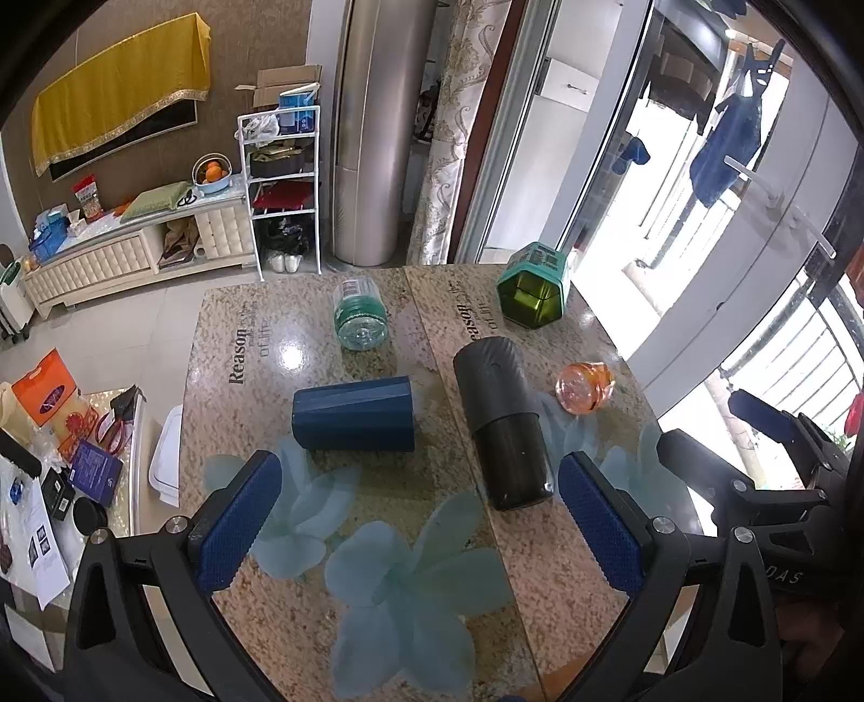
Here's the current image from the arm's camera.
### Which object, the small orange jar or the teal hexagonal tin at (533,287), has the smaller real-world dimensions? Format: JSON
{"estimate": "small orange jar"}

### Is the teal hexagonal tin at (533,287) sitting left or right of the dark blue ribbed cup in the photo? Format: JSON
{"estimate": "right"}

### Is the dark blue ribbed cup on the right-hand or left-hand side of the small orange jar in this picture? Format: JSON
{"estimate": "left"}

